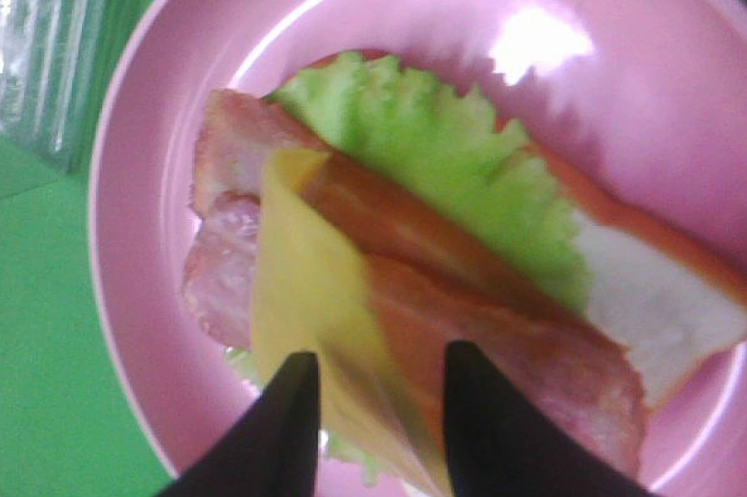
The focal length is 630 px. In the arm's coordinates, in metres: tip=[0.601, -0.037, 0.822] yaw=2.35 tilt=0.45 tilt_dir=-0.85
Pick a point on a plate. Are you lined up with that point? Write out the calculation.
Plate: pixel (629, 59)
Going straight down, the gripper lands at: (447, 363)
Offset right in the picture ~ 0.026 m
Offset up in the picture ~ 0.065 m
Picture right, in the arm's axes = (cos(yaw), sin(yaw)) = (cos(2.35), sin(2.35)) = (-0.703, 0.711)
Picture up, in the arm's axes = (-sin(yaw), cos(yaw)) = (-0.711, -0.703)
Move = offset right * picture right + offset up * picture up = 0.026 * (-0.703, 0.711) + 0.065 * (-0.711, -0.703) = (-0.064, -0.027) m
New position = tip + move = (0.601, -0.037) + (-0.064, -0.027) = (0.537, -0.064) m
Distance to move = sqrt((-0.064)**2 + (-0.027)**2) = 0.069 m
Lined up (within 0.02 m)? 0.069 >= 0.02, so no
